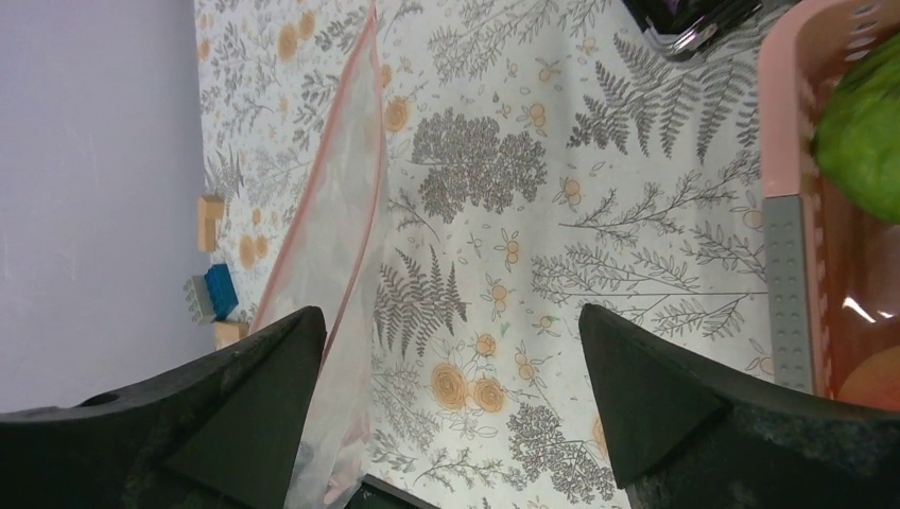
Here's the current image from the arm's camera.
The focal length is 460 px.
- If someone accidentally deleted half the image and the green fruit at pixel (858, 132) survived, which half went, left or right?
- left
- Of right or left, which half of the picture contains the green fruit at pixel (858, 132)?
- right
